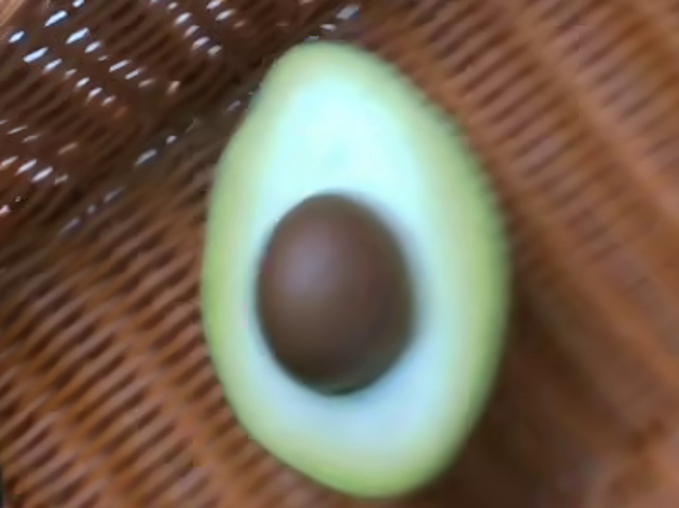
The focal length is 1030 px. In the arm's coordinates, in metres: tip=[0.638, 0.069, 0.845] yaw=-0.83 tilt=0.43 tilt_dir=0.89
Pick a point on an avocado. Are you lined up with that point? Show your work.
Avocado: at (354, 288)
Going straight down, the gripper lands at: (406, 296)
Gap right in the image: about -0.009 m
Gap up in the image: about 0.002 m
Image right, in the arm's axes = (cos(yaw), sin(yaw)) = (cos(-0.83), sin(-0.83)) = (0.675, -0.738)
Image up, in the arm's axes = (-sin(yaw), cos(yaw)) = (0.738, 0.675)
Move = gap right * image right + gap up * image up = -0.009 * (0.675, -0.738) + 0.002 * (0.738, 0.675) = (-0.005, 0.008) m
Target = tip + move = (0.638, 0.069) + (-0.005, 0.008) = (0.633, 0.077) m
Distance to move = sqrt((-0.005)^2 + 0.008^2) = 0.009 m
Lined up (within 0.02 m)? 0.009 < 0.02, so yes
